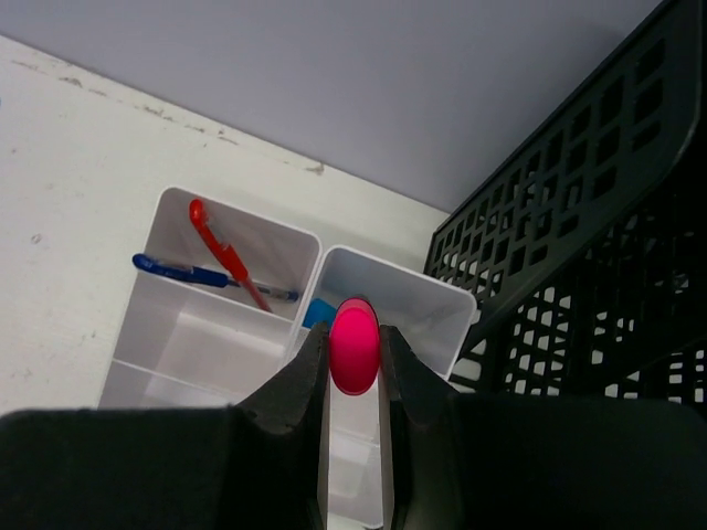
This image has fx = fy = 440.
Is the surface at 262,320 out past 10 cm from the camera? yes
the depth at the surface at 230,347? 34.5 cm
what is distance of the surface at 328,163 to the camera 41.0 cm
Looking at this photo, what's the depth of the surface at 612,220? 16.4 cm
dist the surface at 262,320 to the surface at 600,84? 21.8 cm
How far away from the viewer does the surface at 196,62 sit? 33.7 cm
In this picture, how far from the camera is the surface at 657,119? 15.8 cm
